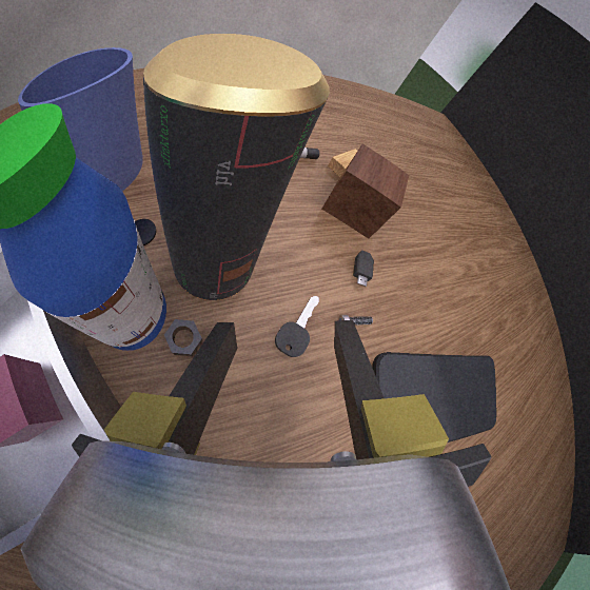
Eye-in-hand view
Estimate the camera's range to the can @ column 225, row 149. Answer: 5.6 centimetres
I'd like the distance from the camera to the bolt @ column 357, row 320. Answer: 18.1 centimetres
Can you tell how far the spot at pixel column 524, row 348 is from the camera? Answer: 25.5 centimetres
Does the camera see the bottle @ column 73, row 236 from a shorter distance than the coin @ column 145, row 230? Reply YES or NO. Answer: YES
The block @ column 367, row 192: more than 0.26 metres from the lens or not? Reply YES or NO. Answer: NO
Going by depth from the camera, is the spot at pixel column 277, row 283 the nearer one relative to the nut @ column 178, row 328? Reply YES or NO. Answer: NO
